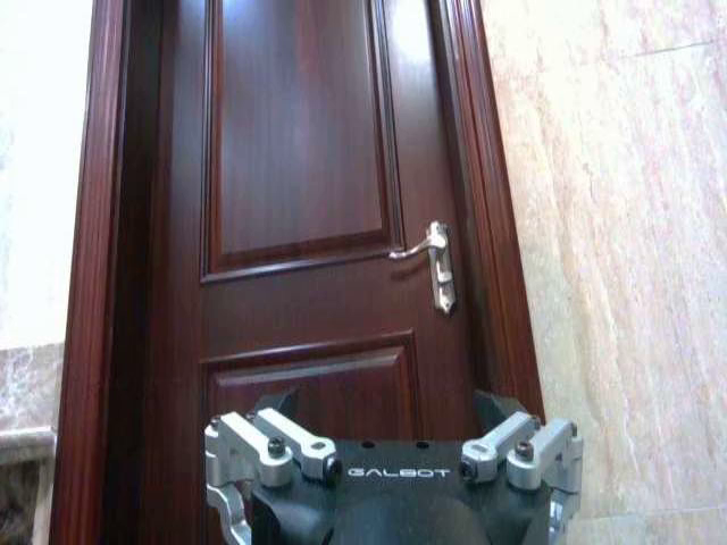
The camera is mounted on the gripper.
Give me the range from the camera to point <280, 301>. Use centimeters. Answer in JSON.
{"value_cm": 76}
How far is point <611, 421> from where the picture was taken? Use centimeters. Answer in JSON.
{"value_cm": 58}
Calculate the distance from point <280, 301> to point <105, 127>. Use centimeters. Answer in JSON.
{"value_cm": 45}
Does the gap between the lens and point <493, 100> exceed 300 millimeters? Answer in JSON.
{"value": true}
